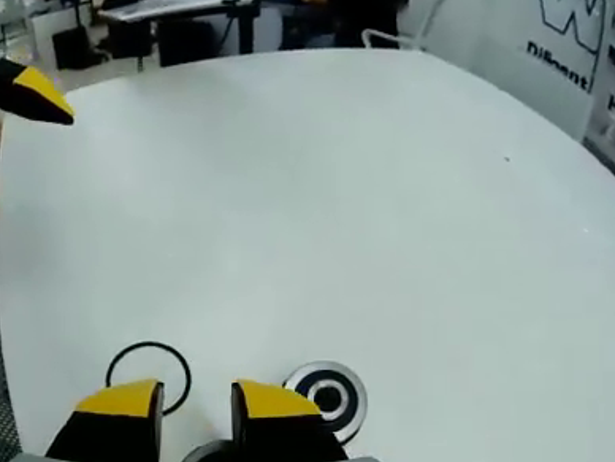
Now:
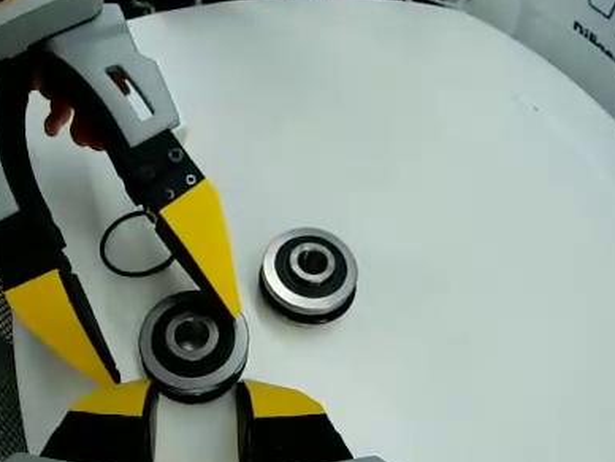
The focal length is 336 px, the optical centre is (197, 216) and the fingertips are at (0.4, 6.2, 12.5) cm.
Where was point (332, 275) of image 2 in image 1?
[345, 410]
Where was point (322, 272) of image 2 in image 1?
[337, 408]
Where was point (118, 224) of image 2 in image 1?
[125, 353]
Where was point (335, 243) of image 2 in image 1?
[344, 373]
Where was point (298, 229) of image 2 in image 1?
[314, 362]
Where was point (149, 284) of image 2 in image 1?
[176, 426]
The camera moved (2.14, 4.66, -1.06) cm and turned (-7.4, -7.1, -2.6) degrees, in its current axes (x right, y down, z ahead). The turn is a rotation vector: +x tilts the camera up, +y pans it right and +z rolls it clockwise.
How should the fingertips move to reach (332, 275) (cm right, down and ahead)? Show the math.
In image 1: (345, 410)
Lens distortion: too large to triangulate
Depth ≈ 13.1 cm
Right of the camera ≈ 5.6 cm
Down from the camera ≈ 2.5 cm
From the fingertips = (right, down, depth) - fingertips = (5.6, 2.5, 13.1) - (0.4, 6.2, 12.5) = (5.2, -3.7, 0.6) cm
Would the fingertips close on that exact spot? no
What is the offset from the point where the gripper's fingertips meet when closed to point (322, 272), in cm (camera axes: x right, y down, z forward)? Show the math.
In image 1: (337, 408)
Lens distortion: too large to triangulate
Depth ≈ 13.3 cm
Right of the camera ≈ 5.2 cm
Down from the camera ≈ 2.3 cm
From the fingertips = (right, down, depth) - fingertips = (5.2, 2.3, 13.3) - (0.4, 6.2, 12.5) = (4.8, -3.9, 0.8) cm
Would the fingertips close on that exact spot? no
